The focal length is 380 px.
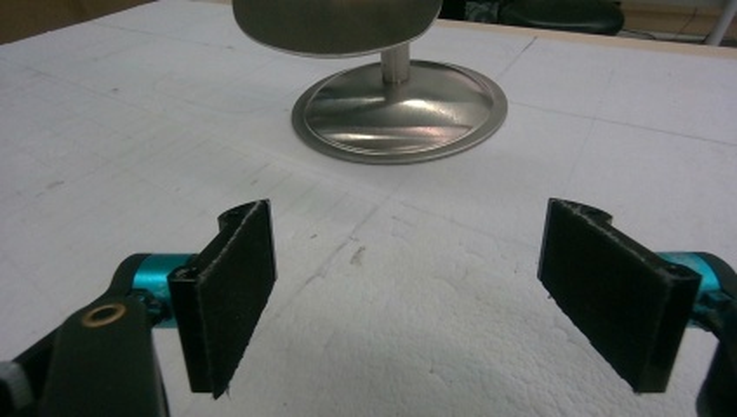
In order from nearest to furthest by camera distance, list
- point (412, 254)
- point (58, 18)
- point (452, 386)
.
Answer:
point (452, 386), point (412, 254), point (58, 18)

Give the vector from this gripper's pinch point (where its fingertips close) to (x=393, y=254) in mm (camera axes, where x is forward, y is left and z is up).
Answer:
(51, -2, -13)

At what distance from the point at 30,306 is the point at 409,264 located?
0.527ft

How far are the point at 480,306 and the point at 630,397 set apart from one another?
2.00 inches

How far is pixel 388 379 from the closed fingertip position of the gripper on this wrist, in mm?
51

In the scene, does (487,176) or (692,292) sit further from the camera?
(487,176)

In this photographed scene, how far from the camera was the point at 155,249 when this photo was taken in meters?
0.178

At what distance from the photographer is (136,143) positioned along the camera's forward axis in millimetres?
257

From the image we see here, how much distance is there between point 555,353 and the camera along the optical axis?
0.126 meters

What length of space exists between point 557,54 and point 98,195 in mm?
343

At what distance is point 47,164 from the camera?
0.247m

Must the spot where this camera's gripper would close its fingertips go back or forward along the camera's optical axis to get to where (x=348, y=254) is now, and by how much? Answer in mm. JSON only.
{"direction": "forward", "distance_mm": 53}

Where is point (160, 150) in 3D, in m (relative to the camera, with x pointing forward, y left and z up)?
(0.246, 0.135, 0.038)

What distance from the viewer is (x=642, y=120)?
8.82 inches

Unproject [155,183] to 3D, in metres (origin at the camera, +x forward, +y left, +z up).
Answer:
(0.218, 0.123, 0.014)

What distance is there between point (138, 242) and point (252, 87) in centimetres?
17.3

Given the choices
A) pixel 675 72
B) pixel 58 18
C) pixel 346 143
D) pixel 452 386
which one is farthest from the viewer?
pixel 58 18

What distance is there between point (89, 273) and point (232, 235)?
0.136 m

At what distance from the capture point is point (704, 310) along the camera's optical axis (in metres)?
0.066

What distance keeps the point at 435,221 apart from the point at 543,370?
76 millimetres

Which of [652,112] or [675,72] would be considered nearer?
[652,112]

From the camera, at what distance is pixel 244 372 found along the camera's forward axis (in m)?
0.129

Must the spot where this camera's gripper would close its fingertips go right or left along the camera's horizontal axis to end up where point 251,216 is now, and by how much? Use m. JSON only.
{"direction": "left", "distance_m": 0.036}

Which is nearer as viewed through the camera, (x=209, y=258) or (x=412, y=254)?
(x=209, y=258)

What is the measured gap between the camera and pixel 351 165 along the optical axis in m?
0.213

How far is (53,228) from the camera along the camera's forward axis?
0.196 m

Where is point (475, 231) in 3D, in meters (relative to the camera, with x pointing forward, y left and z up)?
(0.169, -0.048, -0.011)
